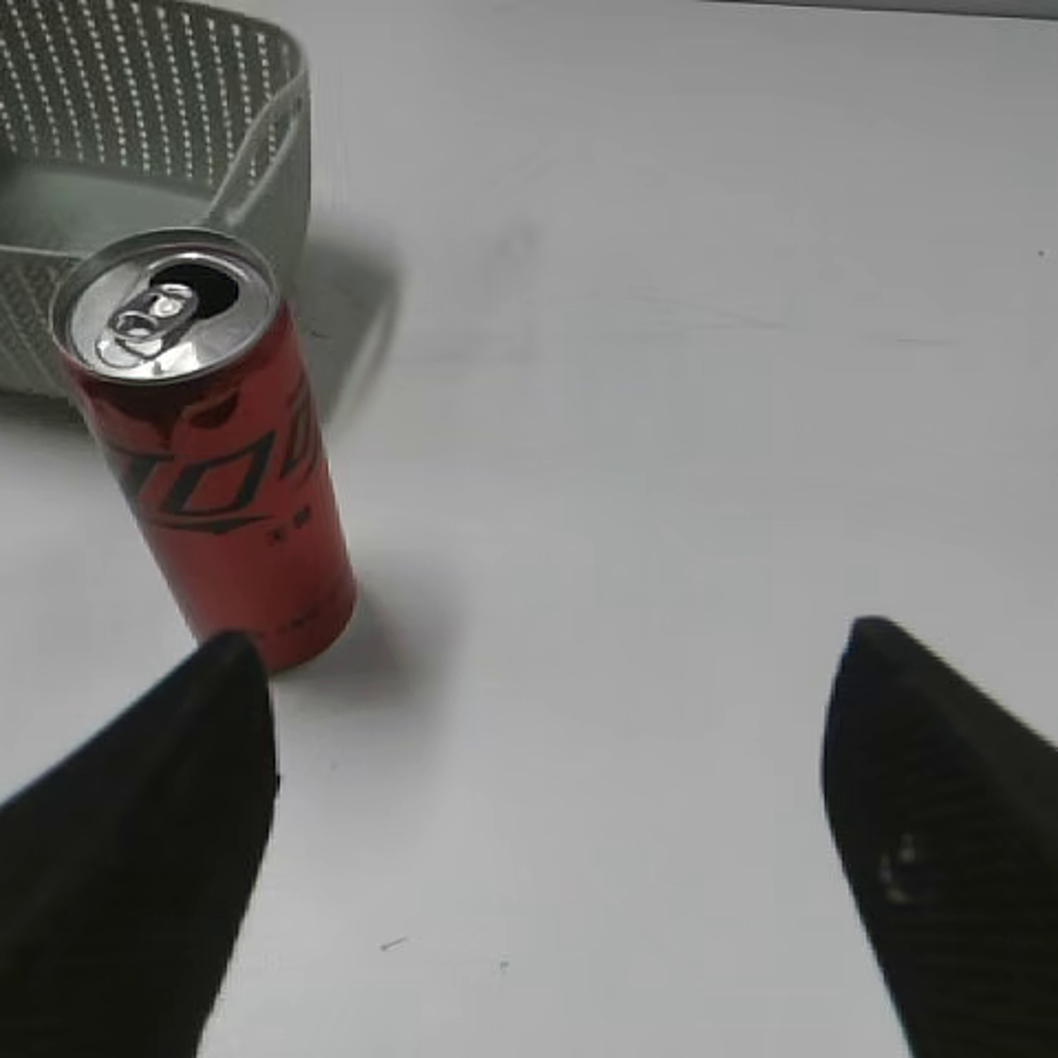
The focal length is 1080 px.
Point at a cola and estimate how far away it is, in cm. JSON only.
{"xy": [210, 441], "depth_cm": 26.3}
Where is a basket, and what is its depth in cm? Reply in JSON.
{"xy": [78, 153], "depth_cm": 49.3}
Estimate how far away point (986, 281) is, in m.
0.481
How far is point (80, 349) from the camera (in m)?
0.250
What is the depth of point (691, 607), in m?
0.372
